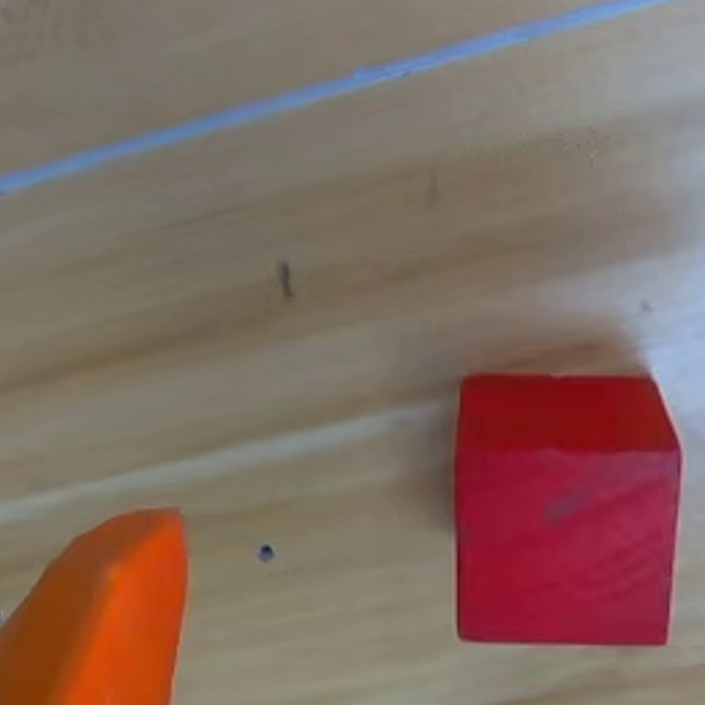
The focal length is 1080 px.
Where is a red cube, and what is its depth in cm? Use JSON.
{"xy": [564, 504], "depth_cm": 19.1}
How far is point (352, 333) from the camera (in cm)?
22.2
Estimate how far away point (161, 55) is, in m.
0.20
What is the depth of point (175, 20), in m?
0.20
